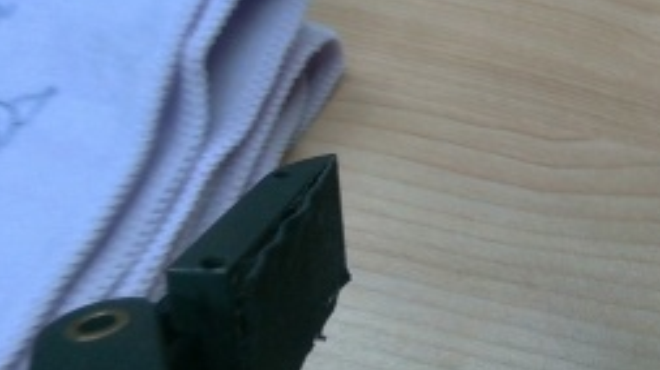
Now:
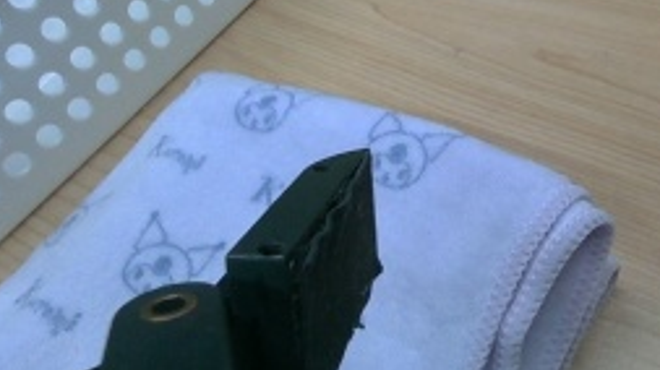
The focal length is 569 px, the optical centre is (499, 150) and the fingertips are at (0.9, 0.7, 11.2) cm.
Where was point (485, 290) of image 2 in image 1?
[166, 23]
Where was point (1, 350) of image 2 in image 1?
out of view
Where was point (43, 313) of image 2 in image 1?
out of view
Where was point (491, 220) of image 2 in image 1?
out of view
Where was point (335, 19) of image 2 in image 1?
out of view
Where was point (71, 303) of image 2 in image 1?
out of view
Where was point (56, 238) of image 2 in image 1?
out of view
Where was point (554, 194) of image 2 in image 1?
out of view
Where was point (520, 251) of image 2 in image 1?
out of view
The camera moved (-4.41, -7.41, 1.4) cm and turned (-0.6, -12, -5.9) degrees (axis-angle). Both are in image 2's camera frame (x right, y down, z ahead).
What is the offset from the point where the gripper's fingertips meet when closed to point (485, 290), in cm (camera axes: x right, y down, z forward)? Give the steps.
Same point in image 1: (166, 23)
Lens distortion: small
Corrected for the turn = (166, 23) rotated by (0.6, 12, 5.9) degrees = (323, 3)
Shift in y = 3 - 290 = -287 px
Pixels from centre = 3 - 150 = -147 px
Depth = (focal length * move down - pixels from centre * move ahead) / shift = (569 * (-7.41) - (-147) * 1.4) / (-287) = (-4216.29 - (-205.8)) / (-287) = -4010.49 / (-287) = 14.0 cm
Right of the camera = (x - centre x) * depth / focal length = (485 - 499) * 14.0 / 569 = -0.3 cm
Down from the camera = (y - centre y) * depth / focal length = (290 - 150) * 14.0 / 569 = 3.4 cm
Offset = (right, down, depth) - fingertips = (-0.3, 3.4, 14.0) - (0.9, 0.7, 11.2) = (-1.2, 2.7, 2.8) cm
Between the fingers? no
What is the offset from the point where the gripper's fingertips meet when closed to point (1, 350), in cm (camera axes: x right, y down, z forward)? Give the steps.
Same point in image 1: out of view, so can't triangulate
Depth by eye: about 15.9 cm
Right of the camera: about -14.1 cm
Down from the camera: about 5.7 cm
Offset = (right, down, depth) - fingertips = (-14.1, 5.7, 15.9) - (0.9, 0.7, 11.2) = (-15.0, 5.0, 4.7) cm
Between the fingers? no
